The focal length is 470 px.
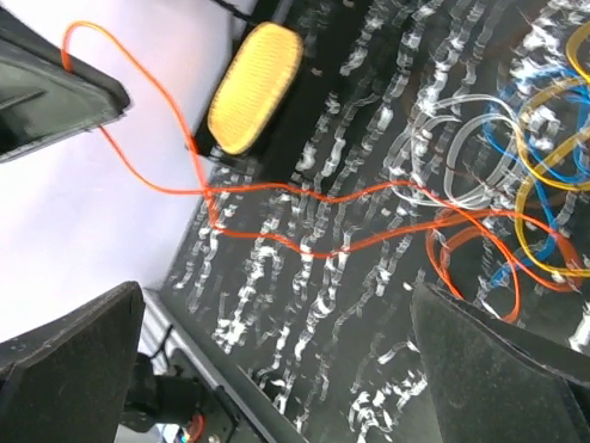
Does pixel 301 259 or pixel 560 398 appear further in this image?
pixel 301 259

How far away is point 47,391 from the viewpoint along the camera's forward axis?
0.09m

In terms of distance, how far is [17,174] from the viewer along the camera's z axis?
708 millimetres

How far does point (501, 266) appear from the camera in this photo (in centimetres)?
40.2

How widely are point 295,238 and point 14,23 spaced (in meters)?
0.43

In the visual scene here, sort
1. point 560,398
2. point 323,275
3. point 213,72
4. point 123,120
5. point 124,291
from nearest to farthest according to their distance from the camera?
1. point 560,398
2. point 124,291
3. point 323,275
4. point 123,120
5. point 213,72

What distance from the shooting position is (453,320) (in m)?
0.12

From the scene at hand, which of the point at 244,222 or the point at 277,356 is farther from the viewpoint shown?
the point at 244,222

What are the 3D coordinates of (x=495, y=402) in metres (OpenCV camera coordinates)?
(0.040, 0.036, 0.093)

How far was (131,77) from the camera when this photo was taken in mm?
751

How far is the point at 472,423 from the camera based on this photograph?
104 millimetres

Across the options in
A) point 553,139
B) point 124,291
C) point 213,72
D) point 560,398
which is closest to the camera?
point 560,398

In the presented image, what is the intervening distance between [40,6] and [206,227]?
405mm

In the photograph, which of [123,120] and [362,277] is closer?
[362,277]

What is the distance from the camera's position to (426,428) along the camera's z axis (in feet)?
1.32

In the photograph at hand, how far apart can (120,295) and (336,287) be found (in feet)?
1.38

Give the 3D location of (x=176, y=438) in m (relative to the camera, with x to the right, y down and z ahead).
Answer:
(-0.170, 0.311, 0.656)

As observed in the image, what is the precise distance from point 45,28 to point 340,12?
0.43 m

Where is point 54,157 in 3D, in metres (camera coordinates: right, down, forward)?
(-0.381, -0.102, 0.728)

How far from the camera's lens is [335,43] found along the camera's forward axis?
1.965 ft

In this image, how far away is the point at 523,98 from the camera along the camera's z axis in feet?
1.43

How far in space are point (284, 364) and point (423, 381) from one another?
185 mm

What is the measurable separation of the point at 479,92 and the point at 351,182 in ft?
0.56
